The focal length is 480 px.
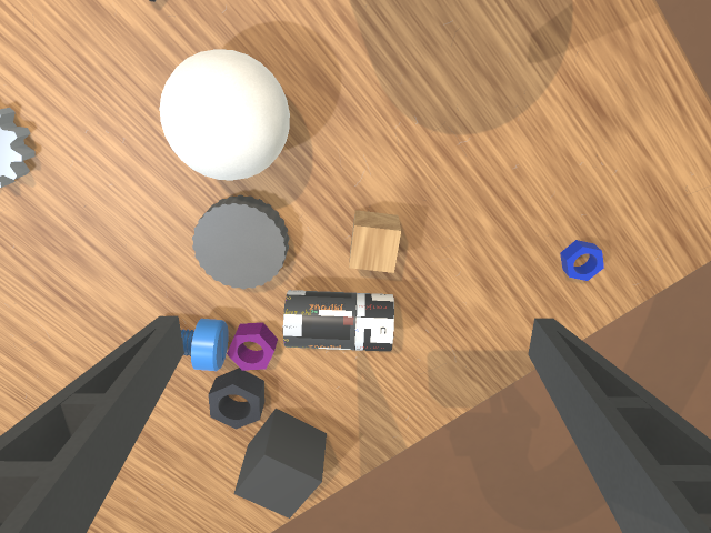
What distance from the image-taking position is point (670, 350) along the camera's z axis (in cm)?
117.7

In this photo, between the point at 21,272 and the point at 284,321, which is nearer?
the point at 284,321

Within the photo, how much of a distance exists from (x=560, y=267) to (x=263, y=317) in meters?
0.179

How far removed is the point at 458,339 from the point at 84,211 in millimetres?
232

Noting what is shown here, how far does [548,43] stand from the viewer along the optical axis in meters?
0.231

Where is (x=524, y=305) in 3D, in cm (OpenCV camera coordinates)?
(10.3, 2.4, 29.3)

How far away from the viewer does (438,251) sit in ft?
0.914

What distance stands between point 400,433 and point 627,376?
27.1cm

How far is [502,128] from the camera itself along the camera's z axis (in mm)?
248

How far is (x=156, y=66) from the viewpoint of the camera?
238mm

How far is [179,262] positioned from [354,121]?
13.1 centimetres

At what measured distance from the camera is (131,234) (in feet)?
0.910

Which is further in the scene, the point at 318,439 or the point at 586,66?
the point at 318,439

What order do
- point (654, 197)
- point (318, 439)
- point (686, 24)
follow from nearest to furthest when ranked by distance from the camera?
1. point (654, 197)
2. point (318, 439)
3. point (686, 24)

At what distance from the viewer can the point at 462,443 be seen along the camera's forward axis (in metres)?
1.318

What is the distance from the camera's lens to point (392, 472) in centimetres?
136.9

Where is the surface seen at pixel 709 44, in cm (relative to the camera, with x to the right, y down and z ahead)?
(64.9, -40.7, 88.9)
